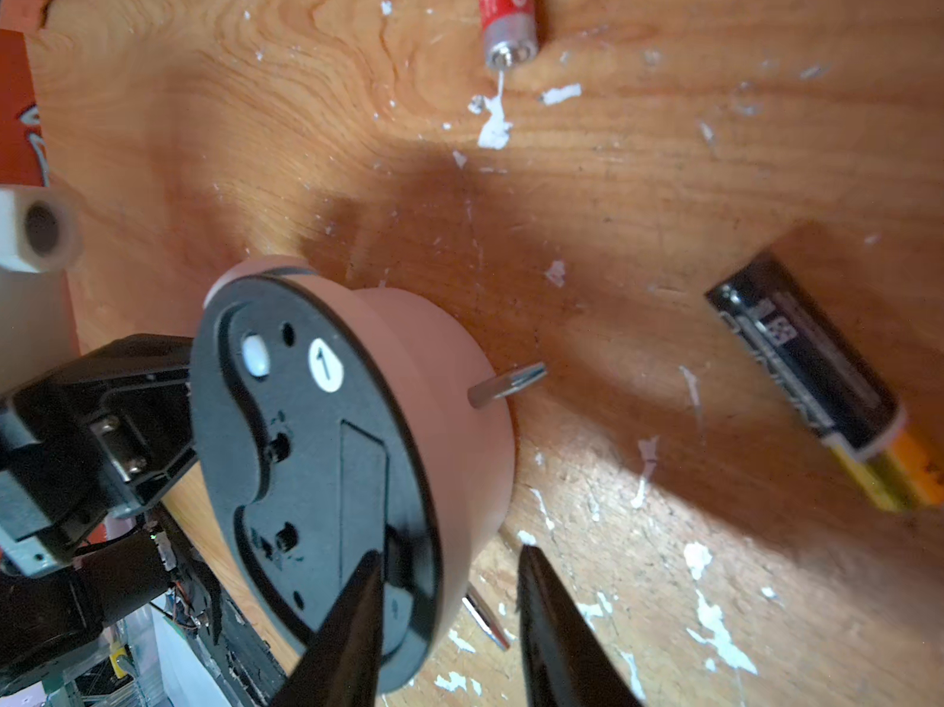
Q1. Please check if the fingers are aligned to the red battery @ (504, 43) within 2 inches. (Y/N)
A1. N

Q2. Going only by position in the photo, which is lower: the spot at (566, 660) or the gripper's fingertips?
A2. the spot at (566, 660)

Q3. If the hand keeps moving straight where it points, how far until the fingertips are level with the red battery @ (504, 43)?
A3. 5.7 centimetres

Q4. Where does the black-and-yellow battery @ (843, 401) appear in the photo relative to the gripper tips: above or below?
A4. above

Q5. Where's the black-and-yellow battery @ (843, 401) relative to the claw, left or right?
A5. right

